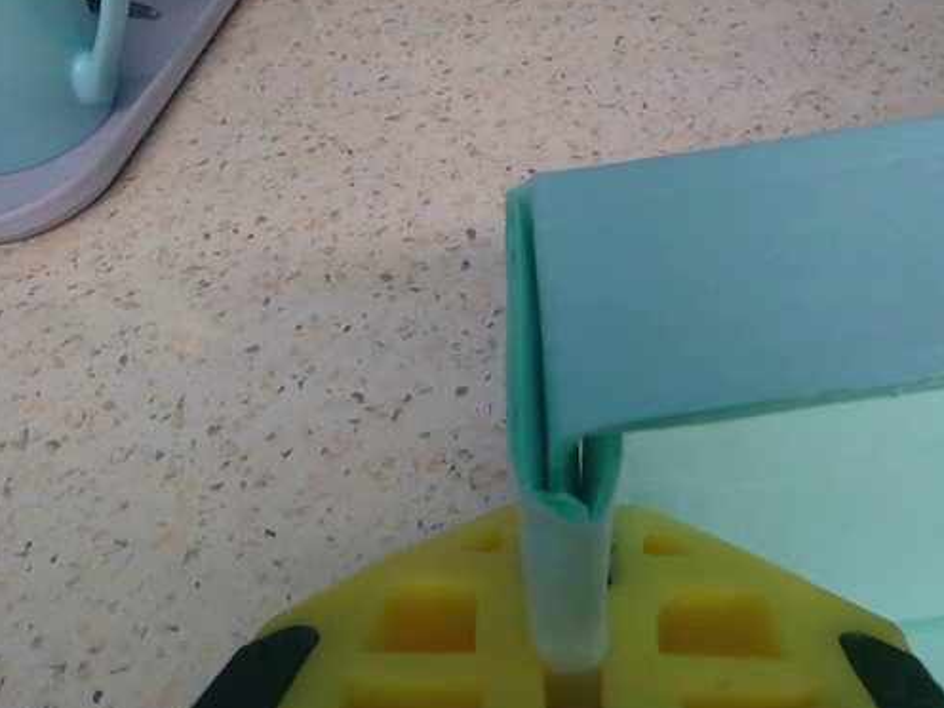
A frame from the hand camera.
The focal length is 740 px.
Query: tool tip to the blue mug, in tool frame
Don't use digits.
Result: seven inches to the left / one inch up / seven inches forward
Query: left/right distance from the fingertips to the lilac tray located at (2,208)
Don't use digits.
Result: seven inches to the left
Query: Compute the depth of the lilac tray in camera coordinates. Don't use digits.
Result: nine inches
